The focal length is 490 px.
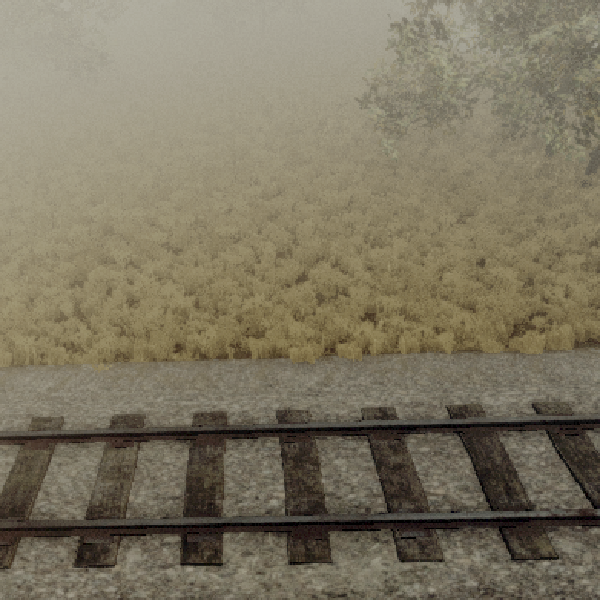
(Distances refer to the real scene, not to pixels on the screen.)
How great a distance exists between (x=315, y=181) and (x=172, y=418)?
35.1ft

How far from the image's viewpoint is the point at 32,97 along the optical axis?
26673 mm

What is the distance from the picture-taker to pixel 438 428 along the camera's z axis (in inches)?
317

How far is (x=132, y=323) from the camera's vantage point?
10267mm

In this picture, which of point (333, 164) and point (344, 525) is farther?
point (333, 164)

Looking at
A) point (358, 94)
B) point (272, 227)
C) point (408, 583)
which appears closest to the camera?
point (408, 583)

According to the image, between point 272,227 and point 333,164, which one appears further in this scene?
point 333,164

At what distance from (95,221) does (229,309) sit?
6.70m

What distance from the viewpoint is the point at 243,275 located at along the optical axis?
11.9 metres

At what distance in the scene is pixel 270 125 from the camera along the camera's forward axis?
21282 mm

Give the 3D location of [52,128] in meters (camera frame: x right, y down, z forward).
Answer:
(-12.04, -8.38, 22.53)

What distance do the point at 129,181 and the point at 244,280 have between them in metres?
6.90

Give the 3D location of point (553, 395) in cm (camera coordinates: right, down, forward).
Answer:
(416, 159, 887)

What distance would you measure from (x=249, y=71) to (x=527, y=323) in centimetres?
2457

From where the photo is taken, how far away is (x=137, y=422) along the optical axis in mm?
7865

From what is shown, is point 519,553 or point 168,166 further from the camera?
point 168,166

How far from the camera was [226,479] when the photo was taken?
7185 mm

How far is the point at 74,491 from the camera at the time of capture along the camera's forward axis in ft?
22.5

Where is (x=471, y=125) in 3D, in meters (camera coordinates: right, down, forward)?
(7.00, -7.30, 21.66)

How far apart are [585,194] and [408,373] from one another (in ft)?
32.0

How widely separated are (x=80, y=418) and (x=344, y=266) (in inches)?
297

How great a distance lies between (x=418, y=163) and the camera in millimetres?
17761

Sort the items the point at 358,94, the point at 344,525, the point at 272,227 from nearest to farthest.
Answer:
the point at 344,525, the point at 272,227, the point at 358,94
